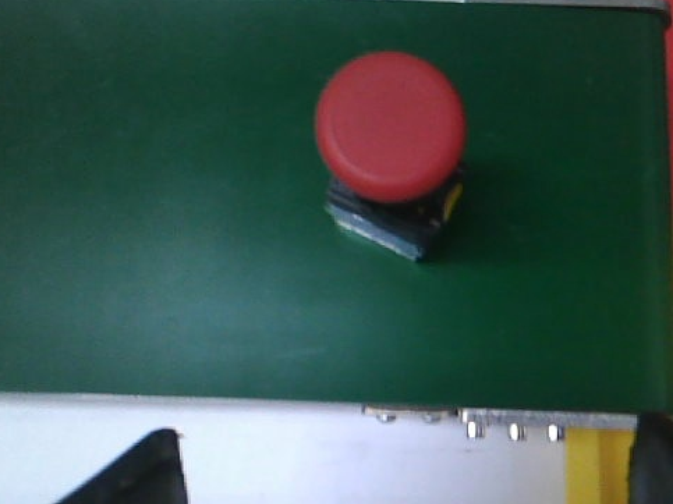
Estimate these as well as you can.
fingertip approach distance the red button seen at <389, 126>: 8.2 centimetres
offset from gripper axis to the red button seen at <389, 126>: left by 0.7 centimetres, up by 4.8 centimetres
